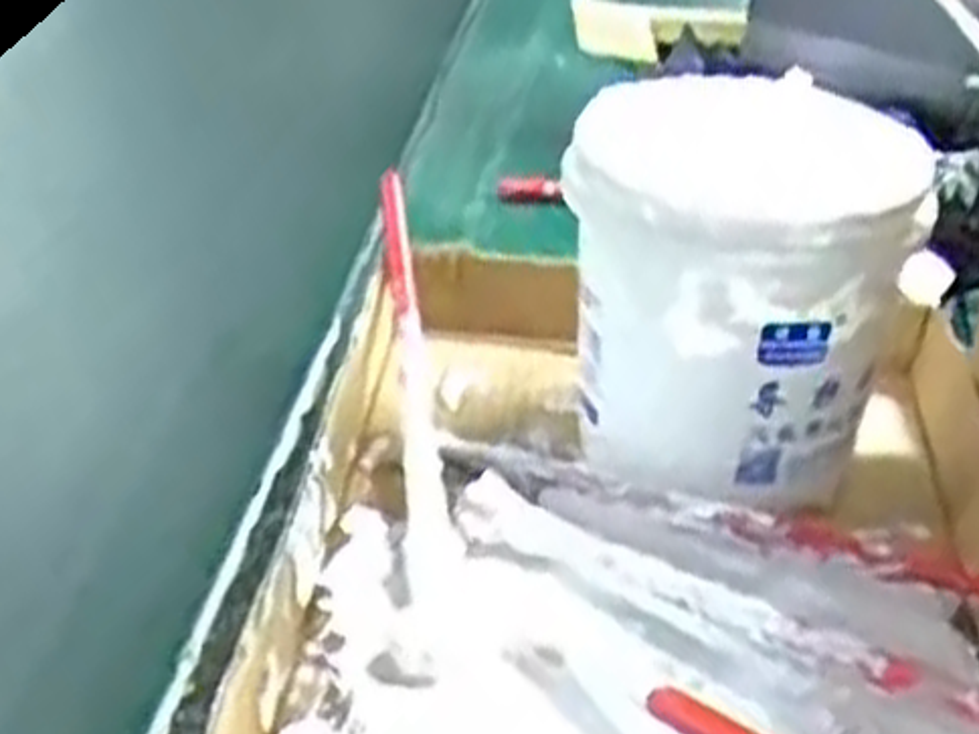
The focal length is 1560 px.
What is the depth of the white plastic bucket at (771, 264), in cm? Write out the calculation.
Endpoints: (757, 78), (757, 507)
Actual span ≈ 15.4 cm
Span in the image = 507 − 78 = 429 px
Depth = focal length × actual span / span in the image = 1560 × 15.4 / 429 = 56.0 cm
